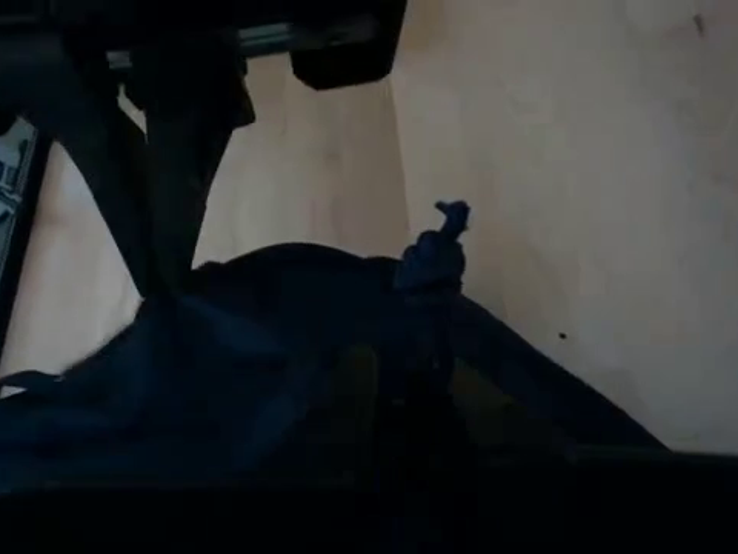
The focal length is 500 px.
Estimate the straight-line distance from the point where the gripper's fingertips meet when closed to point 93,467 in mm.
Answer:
99

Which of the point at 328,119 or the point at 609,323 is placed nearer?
the point at 609,323

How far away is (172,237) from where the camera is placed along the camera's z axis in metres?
0.161

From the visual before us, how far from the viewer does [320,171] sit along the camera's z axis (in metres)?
0.341

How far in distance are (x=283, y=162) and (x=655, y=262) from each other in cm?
24.7

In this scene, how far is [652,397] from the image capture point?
0.206 metres

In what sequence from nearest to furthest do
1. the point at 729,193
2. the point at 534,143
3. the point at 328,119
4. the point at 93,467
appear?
the point at 93,467, the point at 729,193, the point at 534,143, the point at 328,119

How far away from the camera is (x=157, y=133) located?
0.525 feet

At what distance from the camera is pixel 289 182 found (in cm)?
35.4

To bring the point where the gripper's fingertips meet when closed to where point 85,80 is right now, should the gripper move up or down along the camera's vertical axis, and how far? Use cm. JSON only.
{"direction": "up", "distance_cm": 8.0}

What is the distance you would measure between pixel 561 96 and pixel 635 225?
8.2cm

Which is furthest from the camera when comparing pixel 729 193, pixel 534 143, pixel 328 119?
pixel 328 119

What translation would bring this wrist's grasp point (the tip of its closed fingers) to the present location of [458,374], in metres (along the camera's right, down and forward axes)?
(0.014, -0.003, -0.020)

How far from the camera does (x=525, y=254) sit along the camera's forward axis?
251mm

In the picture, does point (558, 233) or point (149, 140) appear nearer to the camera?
point (149, 140)

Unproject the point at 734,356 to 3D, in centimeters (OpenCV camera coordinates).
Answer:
(13.9, 3.0, 19.8)

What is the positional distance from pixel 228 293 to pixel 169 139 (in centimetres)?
5.4

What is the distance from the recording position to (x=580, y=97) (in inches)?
10.26

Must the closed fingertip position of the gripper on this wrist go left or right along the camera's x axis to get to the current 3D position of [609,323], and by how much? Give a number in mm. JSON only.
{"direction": "right", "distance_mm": 102}

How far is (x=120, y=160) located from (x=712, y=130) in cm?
24.1

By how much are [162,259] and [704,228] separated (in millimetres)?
217

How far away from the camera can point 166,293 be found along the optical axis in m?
0.162

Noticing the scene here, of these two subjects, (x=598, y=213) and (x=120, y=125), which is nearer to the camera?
(x=120, y=125)

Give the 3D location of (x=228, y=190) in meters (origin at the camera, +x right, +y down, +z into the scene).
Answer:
(-0.112, -0.069, 0.388)

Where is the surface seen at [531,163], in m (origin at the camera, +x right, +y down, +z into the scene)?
(0.083, -0.058, 0.264)

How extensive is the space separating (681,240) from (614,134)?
61 mm

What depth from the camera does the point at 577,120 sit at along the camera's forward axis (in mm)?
258
